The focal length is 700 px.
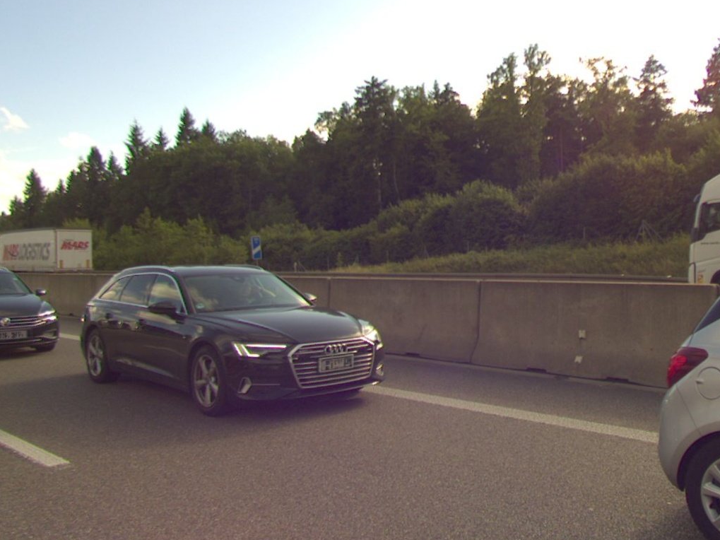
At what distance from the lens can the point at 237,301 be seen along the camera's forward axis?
9138 millimetres

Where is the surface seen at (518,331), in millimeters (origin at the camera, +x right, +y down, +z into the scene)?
(2154, 819, 9412)

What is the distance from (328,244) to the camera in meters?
60.4

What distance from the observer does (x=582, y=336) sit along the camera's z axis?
338 inches

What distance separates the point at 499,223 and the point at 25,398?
39.2m

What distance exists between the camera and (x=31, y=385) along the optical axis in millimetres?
9663

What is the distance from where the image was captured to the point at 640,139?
62304 mm

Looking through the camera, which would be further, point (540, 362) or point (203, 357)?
point (540, 362)

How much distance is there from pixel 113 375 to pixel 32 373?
2.17 m

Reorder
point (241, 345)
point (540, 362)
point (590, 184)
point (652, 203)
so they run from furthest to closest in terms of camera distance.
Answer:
point (590, 184)
point (652, 203)
point (540, 362)
point (241, 345)

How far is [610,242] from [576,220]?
355 centimetres

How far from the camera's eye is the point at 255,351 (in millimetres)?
6797

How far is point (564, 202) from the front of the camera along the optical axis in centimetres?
4172

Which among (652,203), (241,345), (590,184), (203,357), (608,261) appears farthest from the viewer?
(590,184)

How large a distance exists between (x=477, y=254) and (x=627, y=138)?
3522 centimetres

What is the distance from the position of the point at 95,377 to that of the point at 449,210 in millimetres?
44086

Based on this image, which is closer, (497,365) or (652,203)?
(497,365)

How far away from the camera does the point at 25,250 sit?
59858 mm

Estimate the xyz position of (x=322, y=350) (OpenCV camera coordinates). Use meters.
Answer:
(-0.35, 0.76, 7.08)

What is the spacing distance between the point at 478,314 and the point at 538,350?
45.3 inches

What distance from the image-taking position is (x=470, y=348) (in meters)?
10.0

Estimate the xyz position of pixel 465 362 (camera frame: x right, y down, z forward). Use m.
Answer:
(1.51, 1.28, 9.90)

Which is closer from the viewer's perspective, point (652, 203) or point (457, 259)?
point (652, 203)
